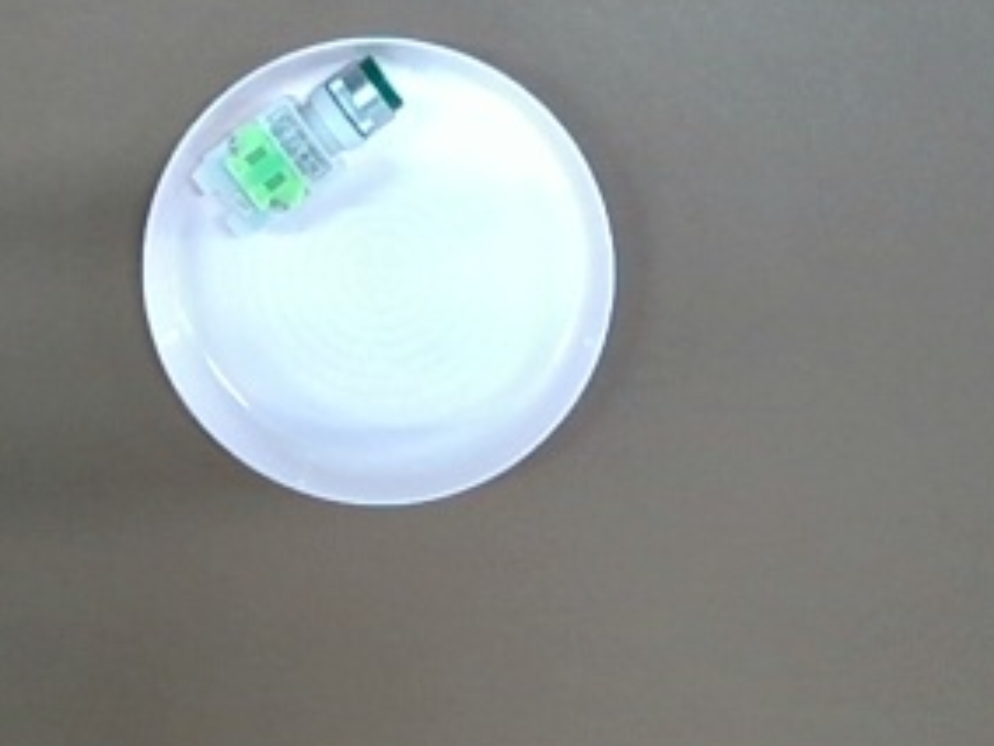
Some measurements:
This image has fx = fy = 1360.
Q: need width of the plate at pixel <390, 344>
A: 18.2 centimeters
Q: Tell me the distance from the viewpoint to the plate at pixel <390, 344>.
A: 54.1 centimeters
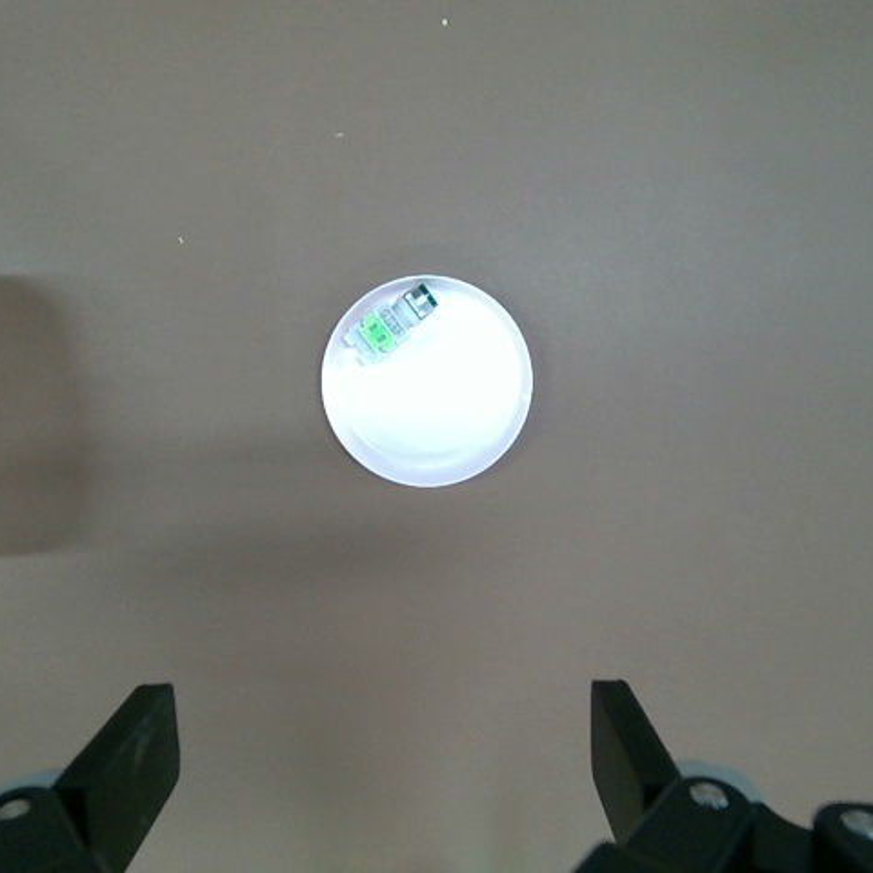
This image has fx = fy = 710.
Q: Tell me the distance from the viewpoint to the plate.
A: 62.6 centimeters
